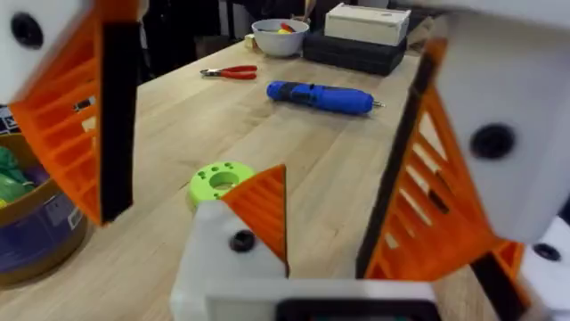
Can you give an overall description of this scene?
A gripper with orange ribbed fingers and white mounts reaches over a pale wooden surface. Various items are spread out on it, including tools and containers, and the background is dark.
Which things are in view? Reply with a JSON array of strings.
["orange and white gripper", "pale wooden table", "lime-green ring", "blue screwdriver-like tool", "red-handled pliers", "white bowl", "white box", "black case", "round container with colourful contents"]
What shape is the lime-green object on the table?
It is round, like a ring with a hole in the middle.
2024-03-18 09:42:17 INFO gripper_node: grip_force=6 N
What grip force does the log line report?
6 N
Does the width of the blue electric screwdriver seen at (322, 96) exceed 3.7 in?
No
